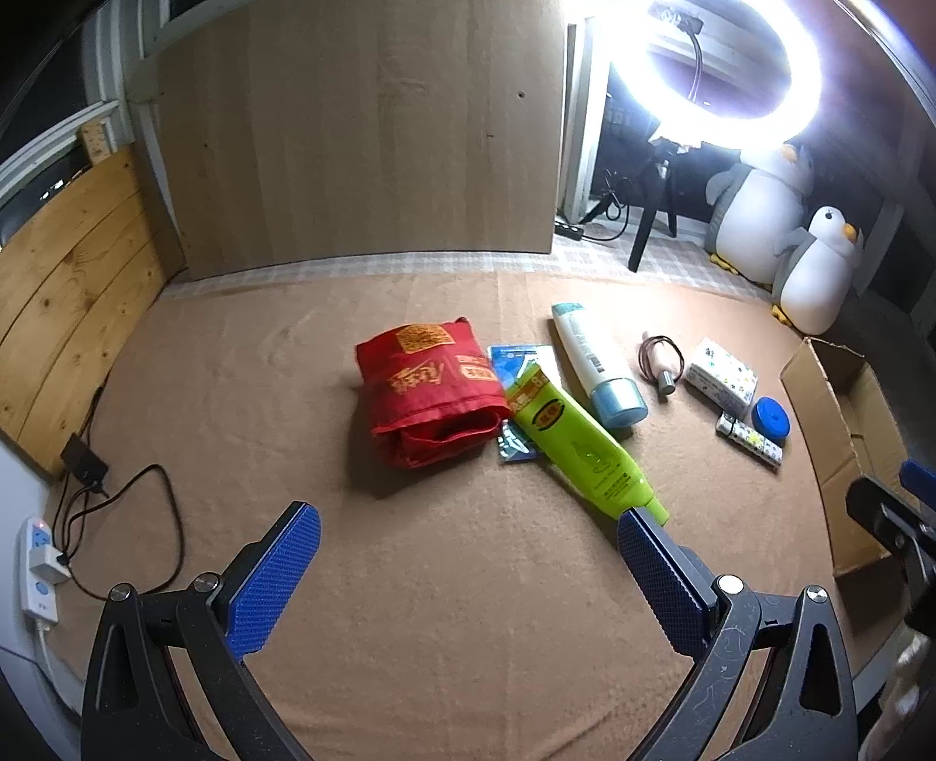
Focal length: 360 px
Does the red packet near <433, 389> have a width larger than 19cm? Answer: no
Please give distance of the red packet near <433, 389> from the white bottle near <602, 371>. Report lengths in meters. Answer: about 0.138m
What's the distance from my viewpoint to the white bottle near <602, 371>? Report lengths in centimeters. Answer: about 28.1cm
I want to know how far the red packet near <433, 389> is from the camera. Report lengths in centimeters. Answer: about 24.9cm
